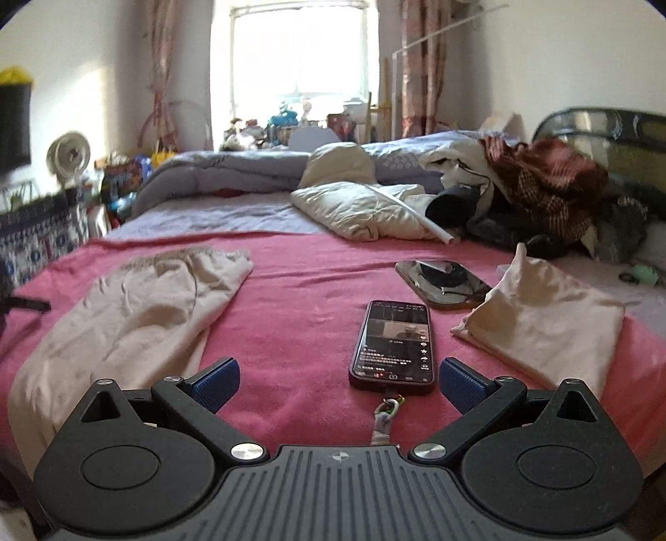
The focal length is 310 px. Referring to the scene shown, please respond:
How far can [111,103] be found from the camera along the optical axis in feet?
5.33

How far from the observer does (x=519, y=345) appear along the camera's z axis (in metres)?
0.28

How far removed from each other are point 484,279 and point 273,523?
50.4 cm

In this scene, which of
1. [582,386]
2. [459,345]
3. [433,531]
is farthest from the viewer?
[459,345]

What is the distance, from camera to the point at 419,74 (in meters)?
1.96

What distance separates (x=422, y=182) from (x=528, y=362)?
967 millimetres

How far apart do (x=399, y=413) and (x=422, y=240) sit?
0.49 m

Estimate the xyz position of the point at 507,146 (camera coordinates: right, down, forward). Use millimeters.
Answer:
(469, -397, 711)

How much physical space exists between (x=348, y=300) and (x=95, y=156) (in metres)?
2.40

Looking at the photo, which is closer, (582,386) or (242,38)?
(582,386)

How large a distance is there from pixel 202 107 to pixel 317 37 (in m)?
1.42

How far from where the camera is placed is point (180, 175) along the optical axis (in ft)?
3.46

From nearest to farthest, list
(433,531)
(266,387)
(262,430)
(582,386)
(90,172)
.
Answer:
1. (433,531)
2. (582,386)
3. (262,430)
4. (266,387)
5. (90,172)

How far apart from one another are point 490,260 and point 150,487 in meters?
0.61

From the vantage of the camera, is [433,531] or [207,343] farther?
[207,343]

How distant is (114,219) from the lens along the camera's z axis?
5.092 ft

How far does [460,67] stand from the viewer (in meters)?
1.99

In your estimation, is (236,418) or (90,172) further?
(90,172)

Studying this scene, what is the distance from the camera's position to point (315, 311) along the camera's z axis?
14.62 inches

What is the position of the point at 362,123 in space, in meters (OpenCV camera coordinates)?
(0.187, -1.382, 2.342)

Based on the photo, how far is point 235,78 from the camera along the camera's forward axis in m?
2.54

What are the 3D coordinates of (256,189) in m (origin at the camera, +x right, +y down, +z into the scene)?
(-0.322, -0.380, 1.117)

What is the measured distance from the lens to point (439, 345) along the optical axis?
0.969 feet
